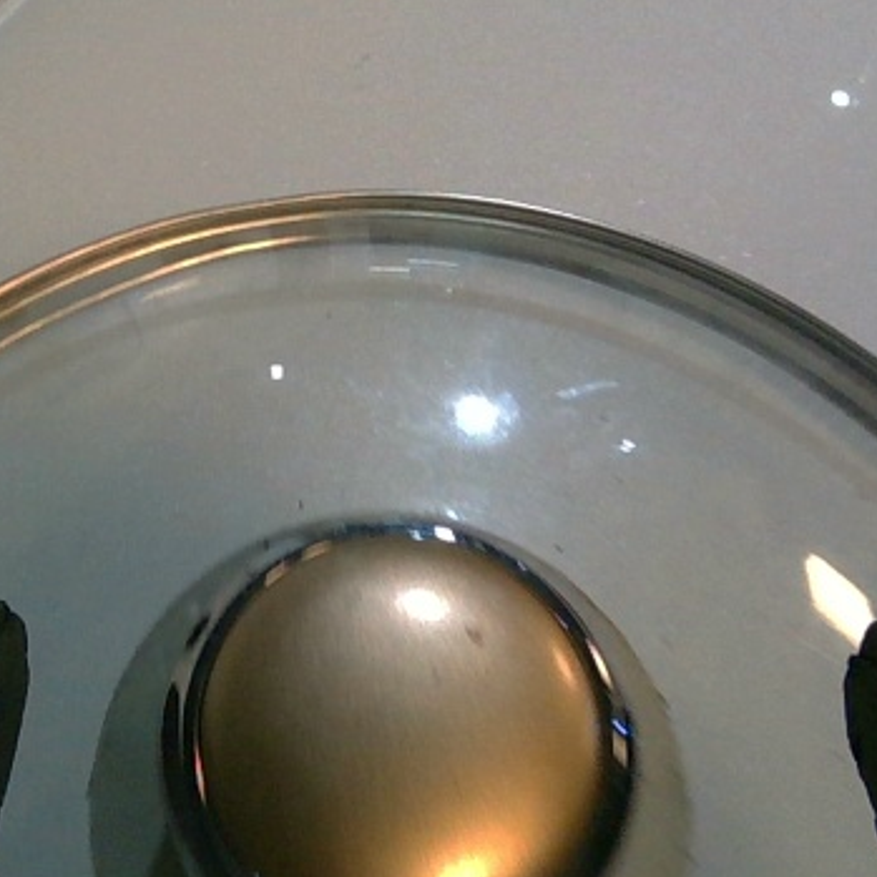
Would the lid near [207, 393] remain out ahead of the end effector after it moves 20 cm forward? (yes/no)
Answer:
No.
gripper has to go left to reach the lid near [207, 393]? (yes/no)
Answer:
Yes.
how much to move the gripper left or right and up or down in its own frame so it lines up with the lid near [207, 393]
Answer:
Left 3.6 cm and down 2.6 cm.
